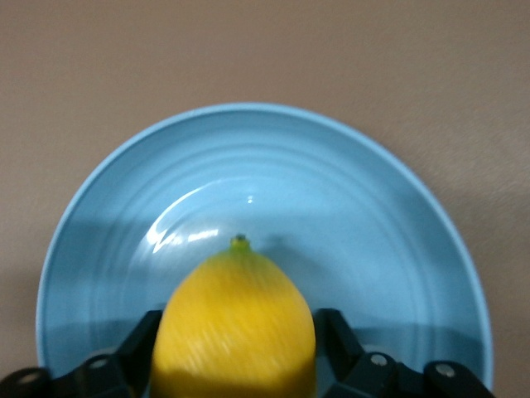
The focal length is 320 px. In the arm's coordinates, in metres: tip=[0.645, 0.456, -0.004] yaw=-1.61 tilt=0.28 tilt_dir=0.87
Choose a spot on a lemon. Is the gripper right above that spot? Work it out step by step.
Lemon: pixel (236, 335)
Spot straight below the gripper: (245, 317)
Gap right in the picture ≈ 0.015 m (measured in the arm's xy plane; from this camera angle, the point appears left of the landing spot)
Gap up in the picture ≈ 0.013 m (measured in the arm's xy plane; from this camera angle, the point appears below the landing spot)
Picture right, in the arm's axes = (cos(yaw), sin(yaw)) = (cos(-1.61), sin(-1.61)) = (-0.039, -0.999)
Picture up, in the arm's axes = (-sin(yaw), cos(yaw)) = (0.999, -0.039)
Move = gap right × picture right + gap up × picture up = 0.015 × (-0.039, -0.999) + 0.013 × (0.999, -0.039) = (0.012, -0.015) m
Goal = tip + move = (0.645, 0.456) + (0.012, -0.015) = (0.657, 0.441) m
Distance to move = √(0.012² + (-0.015)²) = 0.019 m
Lined up (within 0.02 m)? 0.019 < 0.02, so yes
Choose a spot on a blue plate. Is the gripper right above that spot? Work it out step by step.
Blue plate: pixel (287, 177)
Spot straight below the gripper: (245, 317)
Gap right in the picture ≈ 0.025 m
Gap up in the picture ≈ 0.069 m
Picture right, in the arm's axes = (cos(yaw), sin(yaw)) = (cos(-1.61), sin(-1.61)) = (-0.039, -0.999)
Picture up, in the arm's axes = (-sin(yaw), cos(yaw)) = (0.999, -0.039)
Move = gap right × picture right + gap up × picture up = 0.025 × (-0.039, -0.999) + 0.069 × (0.999, -0.039) = (0.068, -0.028) m
Goal = tip + move = (0.645, 0.456) + (0.068, -0.028) = (0.713, 0.428) m
Distance to move = √(0.068² + (-0.028)²) = 0.074 m
Lined up (within 0.02 m)? 0.074 ≥ 0.02, so no
